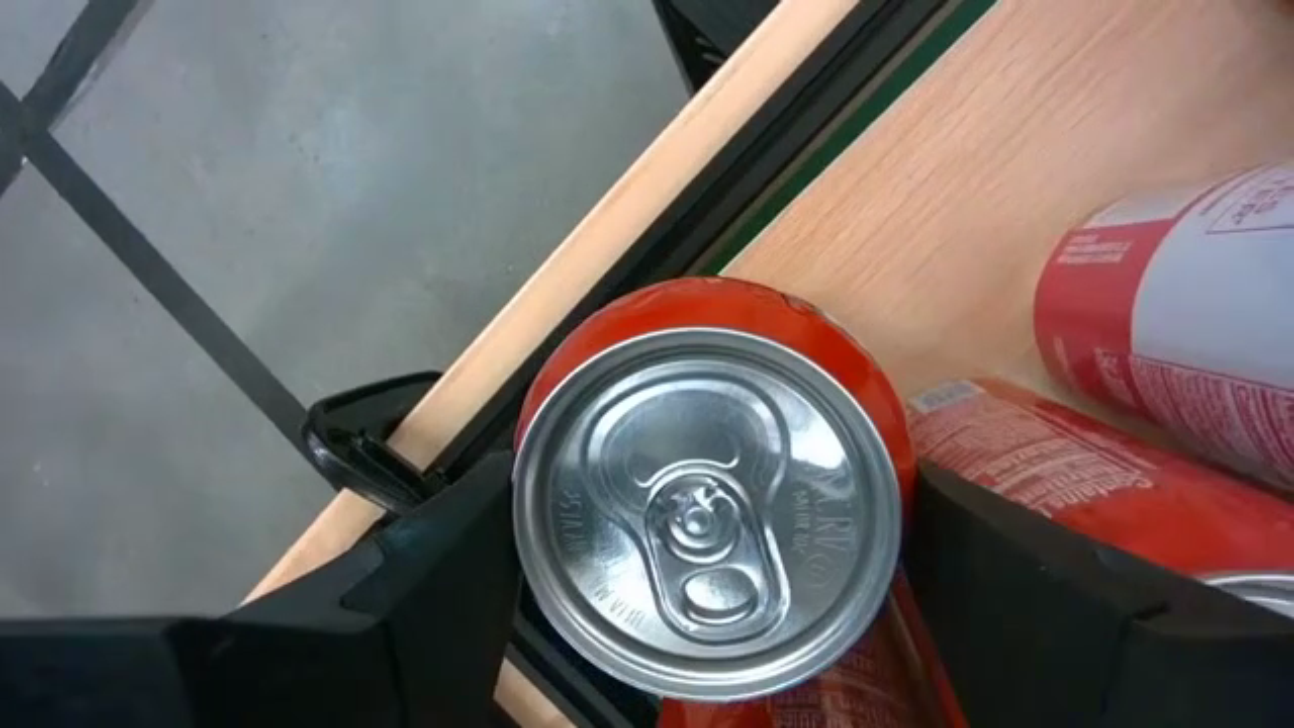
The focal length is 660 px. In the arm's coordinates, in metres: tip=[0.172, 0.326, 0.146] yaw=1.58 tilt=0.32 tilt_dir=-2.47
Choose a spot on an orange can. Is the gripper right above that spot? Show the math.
Orange can: at (706, 504)
Spot straight below the gripper: (713, 484)
Offset right in the image ≈ 0.001 m
Offset up in the image ≈ 0.004 m
Image right, in the arm's axes = (cos(yaw), sin(yaw)) = (cos(1.58), sin(1.58)) = (-0.009, 1.000)
Image up, in the arm's axes = (-sin(yaw), cos(yaw)) = (-1.000, -0.009)
Move = offset right × image right + offset up × image up = 0.001 × (-0.009, 1.000) + 0.004 × (-1.000, -0.009) = (-0.004, 0.001) m
Goal = tip + move = (0.172, 0.326) + (-0.004, 0.001) = (0.168, 0.327) m
Distance to move = √((-0.004)² + 0.001²) = 0.004 m
Lined up (within 0.02 m)? 0.004 < 0.02, so yes
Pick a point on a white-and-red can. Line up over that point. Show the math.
White-and-red can: at (1171, 304)
Spot straight below the gripper: (713, 484)
Offset right in the image ≈ 0.084 m
Offset up in the image ≈ 0.030 m
Image right, in the arm's axes = (cos(yaw), sin(yaw)) = (cos(1.58), sin(1.58)) = (-0.009, 1.000)
Image up, in the arm's axes = (-sin(yaw), cos(yaw)) = (-1.000, -0.009)
Move = offset right × image right + offset up × image up = 0.084 × (-0.009, 1.000) + 0.030 × (-1.000, -0.009) = (-0.031, 0.084) m
Goal = tip + move = (0.172, 0.326) + (-0.031, 0.084) = (0.141, 0.410) m
Distance to move = √((-0.031)² + 0.084²) = 0.090 m
Already lined up (within 0.02 m)? 0.090 ≥ 0.02, so no
